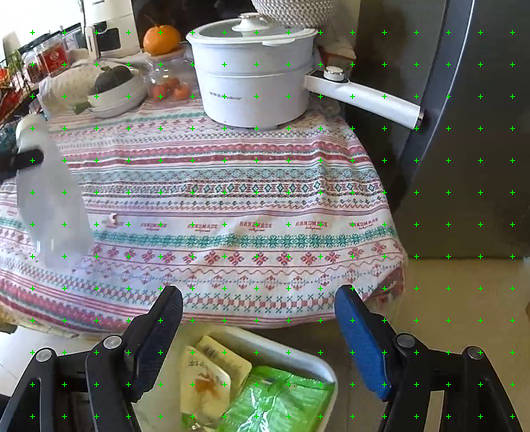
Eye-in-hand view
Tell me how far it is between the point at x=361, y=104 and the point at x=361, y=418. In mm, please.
The real-world distance between the point at x=361, y=104 and the point at x=361, y=418 is approximately 606 mm.
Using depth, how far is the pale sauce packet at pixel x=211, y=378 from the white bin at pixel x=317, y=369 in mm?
The actual distance between the pale sauce packet at pixel x=211, y=378 and the white bin at pixel x=317, y=369 is close to 151 mm.
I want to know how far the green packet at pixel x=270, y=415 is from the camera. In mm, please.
The green packet at pixel x=270, y=415 has a depth from the camera of 240 mm.
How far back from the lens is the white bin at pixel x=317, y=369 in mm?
The photo places the white bin at pixel x=317, y=369 at a depth of 270 mm.
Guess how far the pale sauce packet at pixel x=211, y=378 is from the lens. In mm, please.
The distance between the lens and the pale sauce packet at pixel x=211, y=378 is 311 mm.
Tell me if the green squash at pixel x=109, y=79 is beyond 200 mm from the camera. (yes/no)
Yes
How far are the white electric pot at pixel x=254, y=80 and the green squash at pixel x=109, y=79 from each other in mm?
Straight-line distance, the white electric pot at pixel x=254, y=80 to the green squash at pixel x=109, y=79: 398 mm.
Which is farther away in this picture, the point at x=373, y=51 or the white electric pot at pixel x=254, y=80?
Of the pair the point at x=373, y=51 and the white electric pot at pixel x=254, y=80, the one farther out is the point at x=373, y=51.
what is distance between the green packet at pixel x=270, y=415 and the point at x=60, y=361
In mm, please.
The green packet at pixel x=270, y=415 and the point at x=60, y=361 sit about 269 mm from each other.
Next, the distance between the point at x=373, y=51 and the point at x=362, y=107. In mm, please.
Measured point to point, the point at x=373, y=51 and the point at x=362, y=107 are 347 mm apart.
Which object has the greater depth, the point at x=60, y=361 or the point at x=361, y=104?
Comparing the point at x=60, y=361 with the point at x=361, y=104, the object at greater depth is the point at x=361, y=104.
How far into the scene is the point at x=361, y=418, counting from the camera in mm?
Looking through the camera, the point at x=361, y=418 is about 399 mm away.
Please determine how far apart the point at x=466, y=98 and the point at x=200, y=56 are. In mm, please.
The segment joining the point at x=466, y=98 and the point at x=200, y=56 has a length of 423 mm.
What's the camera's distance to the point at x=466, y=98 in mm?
The depth at the point at x=466, y=98 is 266 mm.
